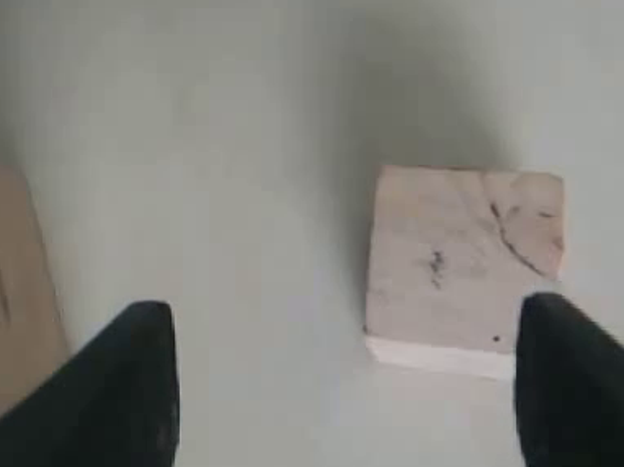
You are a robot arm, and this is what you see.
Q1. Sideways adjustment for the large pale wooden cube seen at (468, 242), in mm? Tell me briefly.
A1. Maybe 27 mm to the right.

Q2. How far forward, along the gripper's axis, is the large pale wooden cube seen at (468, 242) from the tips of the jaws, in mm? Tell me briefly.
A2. Roughly 54 mm ahead of the tips.

